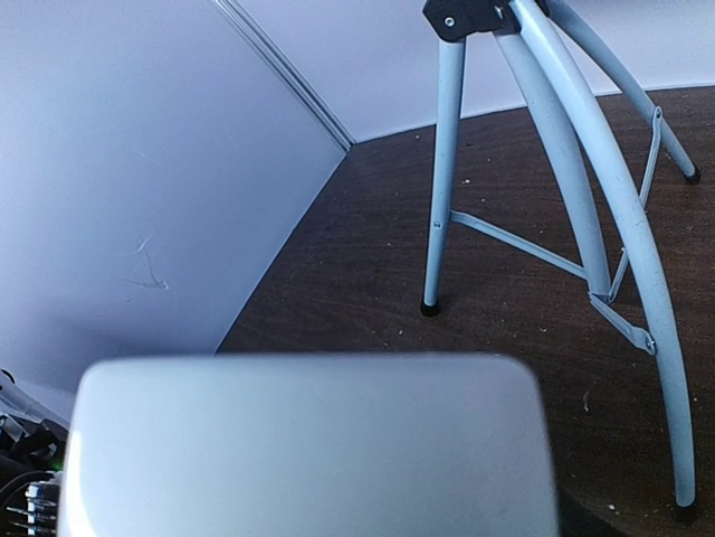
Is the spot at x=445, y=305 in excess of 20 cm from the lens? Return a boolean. True
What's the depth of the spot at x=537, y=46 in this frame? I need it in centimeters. The spot at x=537, y=46 sits about 11 cm away.
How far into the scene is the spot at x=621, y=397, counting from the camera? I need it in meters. The depth is 0.23 m.
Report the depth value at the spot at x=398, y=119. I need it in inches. 30 in or so.
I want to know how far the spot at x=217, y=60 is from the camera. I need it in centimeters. Its depth is about 66 cm.
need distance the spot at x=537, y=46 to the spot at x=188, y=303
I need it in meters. Somewhere around 0.69 m.
